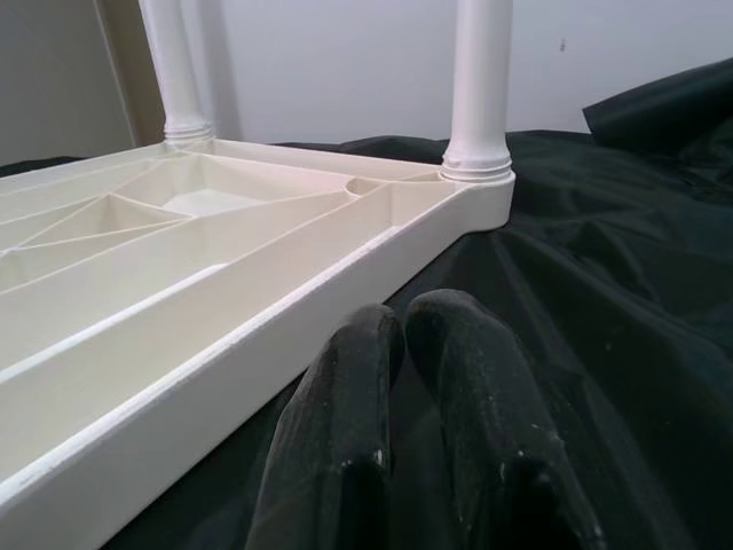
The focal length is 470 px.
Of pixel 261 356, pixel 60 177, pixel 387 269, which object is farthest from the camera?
pixel 60 177

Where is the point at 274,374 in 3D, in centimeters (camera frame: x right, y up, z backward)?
(-3.3, -3.7, -16.5)

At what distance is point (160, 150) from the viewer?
0.461m

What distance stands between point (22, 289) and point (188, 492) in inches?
4.52

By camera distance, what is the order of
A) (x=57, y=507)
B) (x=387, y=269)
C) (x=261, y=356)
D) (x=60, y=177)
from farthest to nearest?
(x=60, y=177) → (x=387, y=269) → (x=261, y=356) → (x=57, y=507)

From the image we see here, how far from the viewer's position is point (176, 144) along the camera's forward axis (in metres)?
0.497

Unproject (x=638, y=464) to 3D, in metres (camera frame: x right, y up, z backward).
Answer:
(0.076, -0.054, -0.128)

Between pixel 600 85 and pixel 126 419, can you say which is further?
pixel 600 85

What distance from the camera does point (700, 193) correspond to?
31.5cm

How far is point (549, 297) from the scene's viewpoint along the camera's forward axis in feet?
0.698

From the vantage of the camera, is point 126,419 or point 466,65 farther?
point 466,65

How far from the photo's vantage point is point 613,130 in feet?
1.358

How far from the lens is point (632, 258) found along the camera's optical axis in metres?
0.222

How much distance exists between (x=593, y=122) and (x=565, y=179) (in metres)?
0.130

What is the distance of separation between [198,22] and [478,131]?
48.7 cm

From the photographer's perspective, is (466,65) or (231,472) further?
(466,65)

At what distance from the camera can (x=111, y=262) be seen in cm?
21.7

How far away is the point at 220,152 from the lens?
0.471 m

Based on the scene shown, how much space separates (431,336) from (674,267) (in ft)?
0.594

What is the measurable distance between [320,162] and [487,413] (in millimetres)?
308

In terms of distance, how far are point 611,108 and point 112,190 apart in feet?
1.381

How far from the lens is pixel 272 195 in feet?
1.140

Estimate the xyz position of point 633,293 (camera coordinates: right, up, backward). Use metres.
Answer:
(0.119, -0.011, -0.205)
